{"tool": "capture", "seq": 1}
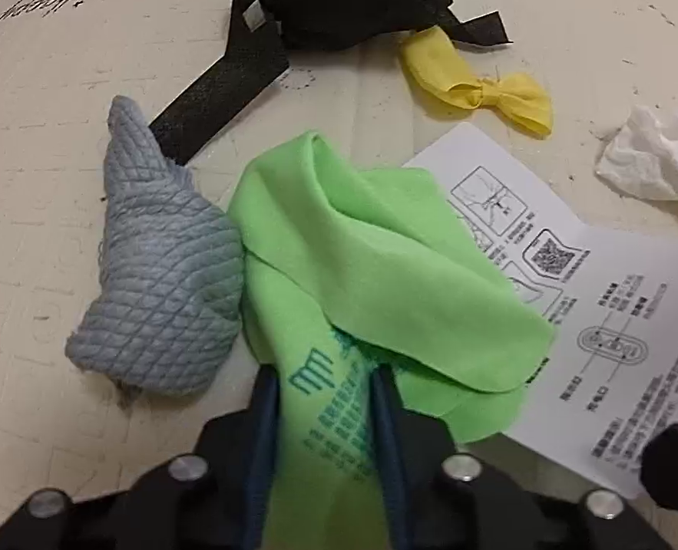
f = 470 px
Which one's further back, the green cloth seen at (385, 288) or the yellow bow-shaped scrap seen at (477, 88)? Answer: yellow bow-shaped scrap
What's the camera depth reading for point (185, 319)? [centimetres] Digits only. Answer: 10.3
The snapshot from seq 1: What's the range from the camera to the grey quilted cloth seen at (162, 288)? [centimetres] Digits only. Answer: 10.1
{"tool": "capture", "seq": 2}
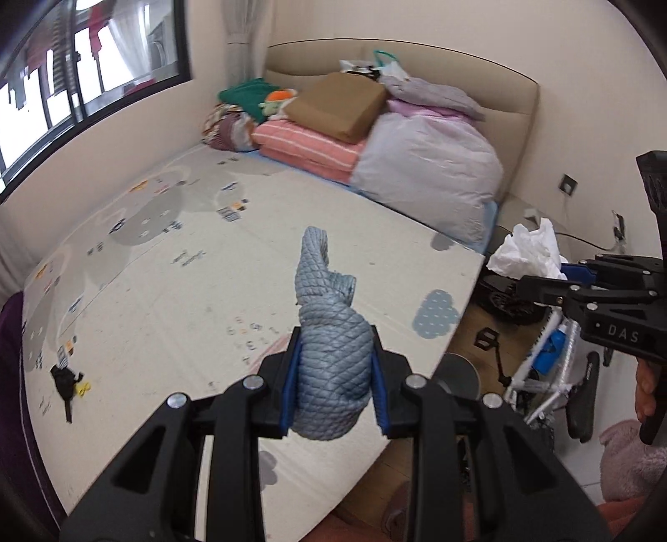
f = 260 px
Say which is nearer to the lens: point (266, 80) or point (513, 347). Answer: point (513, 347)
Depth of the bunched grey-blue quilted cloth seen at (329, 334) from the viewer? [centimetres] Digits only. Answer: 9.7
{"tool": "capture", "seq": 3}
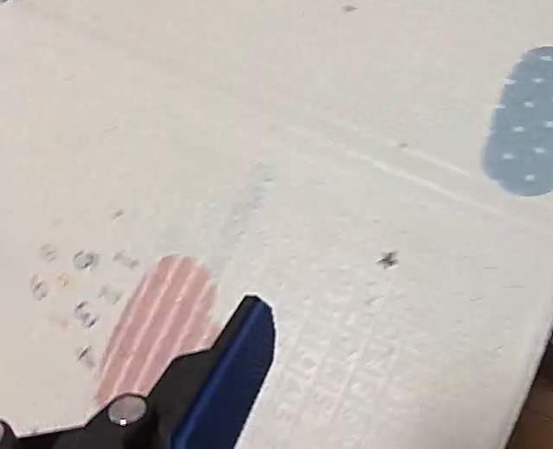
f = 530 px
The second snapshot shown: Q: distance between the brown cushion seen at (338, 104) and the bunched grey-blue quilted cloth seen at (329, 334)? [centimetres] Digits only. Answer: 100.9
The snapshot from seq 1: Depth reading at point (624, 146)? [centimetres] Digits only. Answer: 16.4
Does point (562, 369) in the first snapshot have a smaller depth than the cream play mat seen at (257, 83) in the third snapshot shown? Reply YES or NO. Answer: YES.
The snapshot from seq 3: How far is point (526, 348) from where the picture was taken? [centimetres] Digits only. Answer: 35.8
